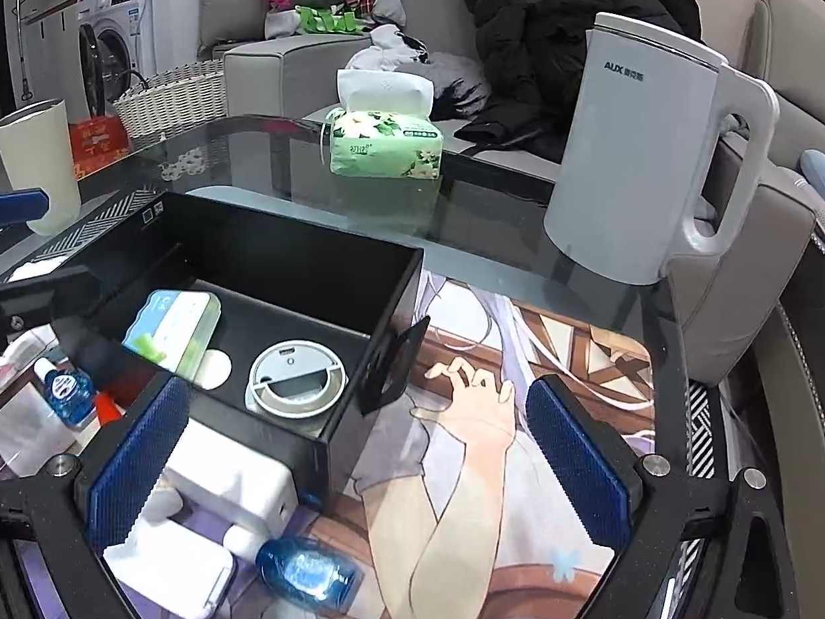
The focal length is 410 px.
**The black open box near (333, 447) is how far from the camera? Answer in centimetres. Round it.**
13cm

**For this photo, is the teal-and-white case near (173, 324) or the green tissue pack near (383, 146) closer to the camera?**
the teal-and-white case

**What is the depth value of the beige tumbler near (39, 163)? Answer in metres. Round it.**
0.30m

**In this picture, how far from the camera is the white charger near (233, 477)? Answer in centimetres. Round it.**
13cm

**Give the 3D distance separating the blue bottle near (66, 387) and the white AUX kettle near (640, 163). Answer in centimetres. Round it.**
43cm

